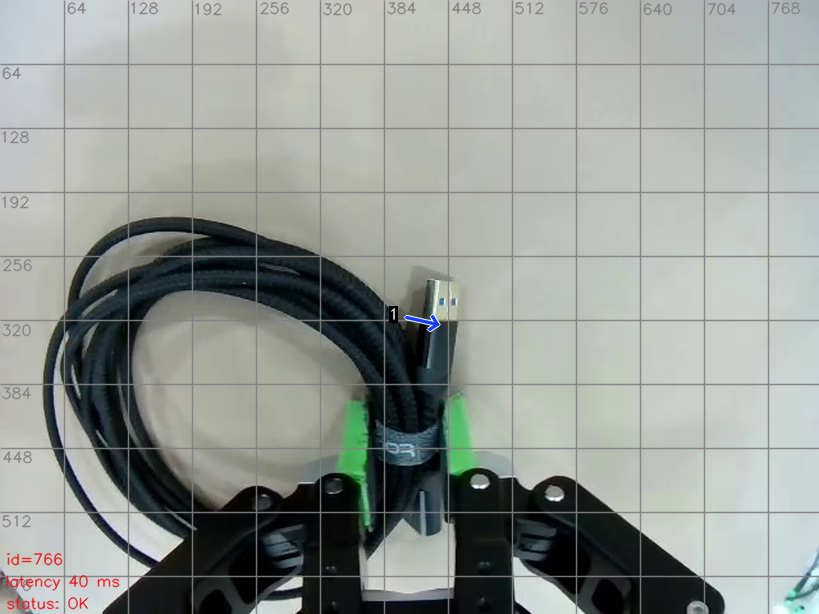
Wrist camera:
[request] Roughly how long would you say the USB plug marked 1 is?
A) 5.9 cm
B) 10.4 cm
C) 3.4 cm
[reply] C)
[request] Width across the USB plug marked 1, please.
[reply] 1.1 cm
